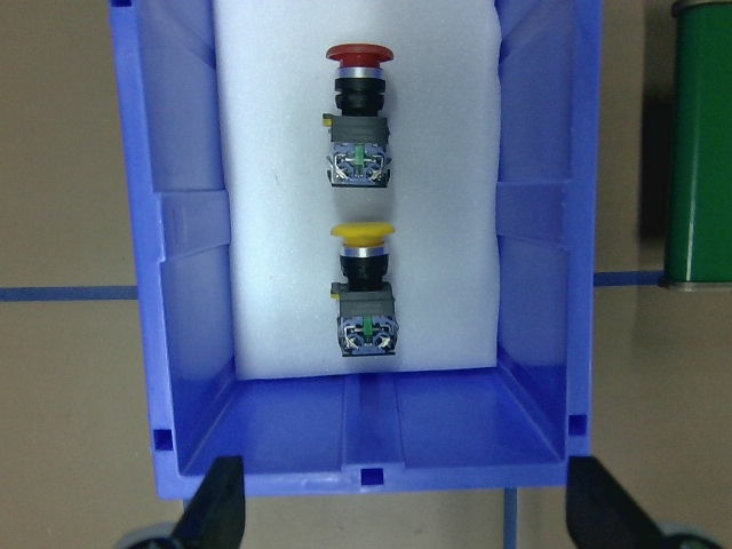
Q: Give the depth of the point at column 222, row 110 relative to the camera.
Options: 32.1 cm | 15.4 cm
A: 32.1 cm
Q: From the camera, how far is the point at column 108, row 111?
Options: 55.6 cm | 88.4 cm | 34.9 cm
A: 34.9 cm
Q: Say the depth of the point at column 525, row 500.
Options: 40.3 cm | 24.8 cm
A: 40.3 cm
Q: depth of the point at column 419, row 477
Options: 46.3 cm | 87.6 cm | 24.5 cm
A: 24.5 cm
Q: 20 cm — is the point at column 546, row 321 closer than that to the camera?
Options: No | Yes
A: No
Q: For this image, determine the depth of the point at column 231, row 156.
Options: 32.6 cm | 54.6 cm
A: 32.6 cm
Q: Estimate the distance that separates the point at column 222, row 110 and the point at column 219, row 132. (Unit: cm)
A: 1.3 cm.
